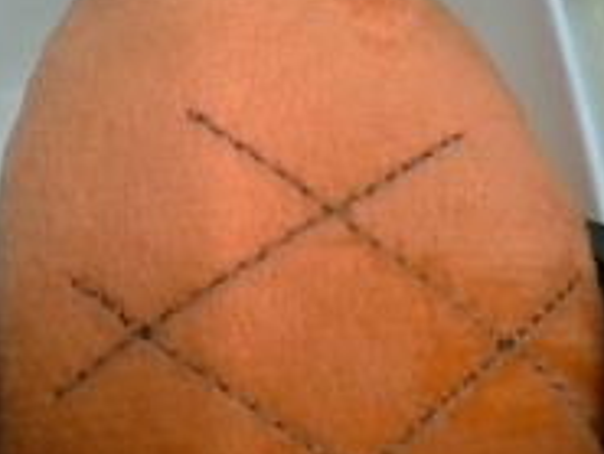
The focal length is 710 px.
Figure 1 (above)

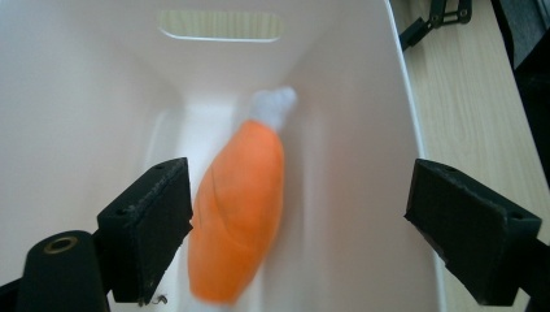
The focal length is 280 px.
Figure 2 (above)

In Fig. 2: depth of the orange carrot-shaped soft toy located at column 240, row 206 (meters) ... 0.19
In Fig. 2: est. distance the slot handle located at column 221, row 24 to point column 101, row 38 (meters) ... 0.15
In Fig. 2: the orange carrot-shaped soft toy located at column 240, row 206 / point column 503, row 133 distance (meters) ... 0.27
